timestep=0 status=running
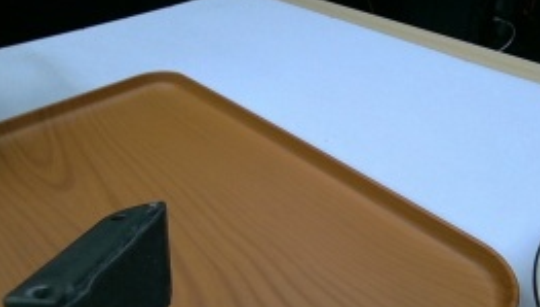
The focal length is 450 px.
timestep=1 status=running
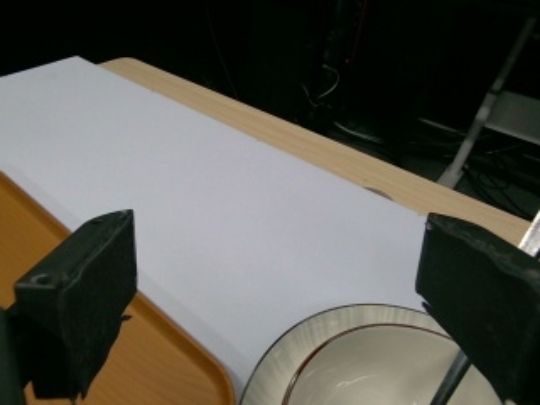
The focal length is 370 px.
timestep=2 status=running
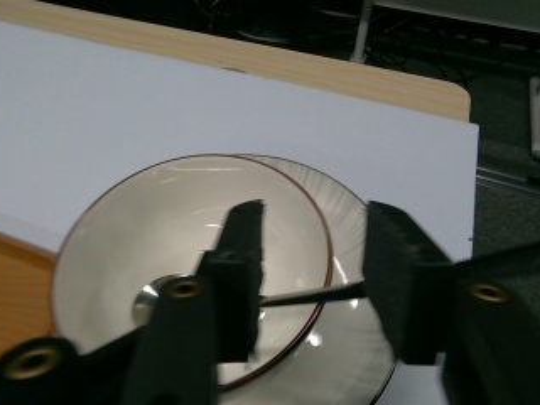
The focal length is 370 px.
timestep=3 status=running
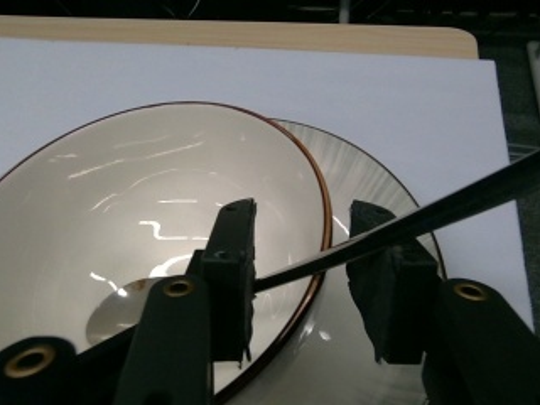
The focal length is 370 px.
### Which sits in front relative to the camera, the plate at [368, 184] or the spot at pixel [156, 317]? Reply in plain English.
Of the two, the plate at [368, 184] and the spot at pixel [156, 317], the one nearest the camera is the spot at pixel [156, 317].

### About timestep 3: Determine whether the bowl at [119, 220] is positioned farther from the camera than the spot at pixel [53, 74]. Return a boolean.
false

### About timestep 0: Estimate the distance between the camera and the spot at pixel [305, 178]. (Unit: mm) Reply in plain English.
From the lens, the spot at pixel [305, 178] is about 312 millimetres away.

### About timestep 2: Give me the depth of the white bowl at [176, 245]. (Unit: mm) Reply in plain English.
The white bowl at [176, 245] sits 203 millimetres from the camera.

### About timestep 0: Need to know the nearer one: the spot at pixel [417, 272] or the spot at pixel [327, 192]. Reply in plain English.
Out of the spot at pixel [417, 272] and the spot at pixel [327, 192], closest to the camera is the spot at pixel [417, 272].

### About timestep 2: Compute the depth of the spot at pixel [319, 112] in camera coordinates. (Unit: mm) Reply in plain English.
The distance between the lens and the spot at pixel [319, 112] is 330 millimetres.

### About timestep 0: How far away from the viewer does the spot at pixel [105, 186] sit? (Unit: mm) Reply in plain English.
The spot at pixel [105, 186] sits 325 millimetres from the camera.

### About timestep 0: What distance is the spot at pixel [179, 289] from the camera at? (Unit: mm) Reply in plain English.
The depth of the spot at pixel [179, 289] is 241 millimetres.

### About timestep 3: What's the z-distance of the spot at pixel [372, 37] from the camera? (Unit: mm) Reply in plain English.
The scene depth at the spot at pixel [372, 37] is 351 millimetres.

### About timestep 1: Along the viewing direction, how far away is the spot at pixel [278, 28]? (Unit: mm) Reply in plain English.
The range from the camera to the spot at pixel [278, 28] is 1353 millimetres.

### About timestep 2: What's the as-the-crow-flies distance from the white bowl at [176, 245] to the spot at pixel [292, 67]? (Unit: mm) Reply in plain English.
Straight-line distance, the white bowl at [176, 245] to the spot at pixel [292, 67]: 289 millimetres.

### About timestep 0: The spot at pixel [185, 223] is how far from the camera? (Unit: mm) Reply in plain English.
The spot at pixel [185, 223] sits 285 millimetres from the camera.

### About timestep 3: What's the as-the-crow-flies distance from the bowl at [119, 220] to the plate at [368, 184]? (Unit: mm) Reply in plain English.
Between the bowl at [119, 220] and the plate at [368, 184], the distance is 111 millimetres.

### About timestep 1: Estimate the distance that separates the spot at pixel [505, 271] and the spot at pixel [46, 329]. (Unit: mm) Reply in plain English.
Going straight from the spot at pixel [505, 271] to the spot at pixel [46, 329] covers 84 millimetres.

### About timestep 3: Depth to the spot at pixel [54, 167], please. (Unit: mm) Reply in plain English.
Relative to the camera, the spot at pixel [54, 167] sits at a depth of 134 millimetres.

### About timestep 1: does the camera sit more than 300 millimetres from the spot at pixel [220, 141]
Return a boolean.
true

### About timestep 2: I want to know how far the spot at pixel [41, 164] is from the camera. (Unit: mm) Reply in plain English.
Judging by eye, the spot at pixel [41, 164] is 295 millimetres from the camera.

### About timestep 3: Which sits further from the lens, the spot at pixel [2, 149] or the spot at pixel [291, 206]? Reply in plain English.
Of the spot at pixel [291, 206] and the spot at pixel [2, 149], the one farther from the camera is the spot at pixel [2, 149].

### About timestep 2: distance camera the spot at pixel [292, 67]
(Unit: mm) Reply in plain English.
Seen from the camera, the spot at pixel [292, 67] lies at a depth of 418 millimetres.

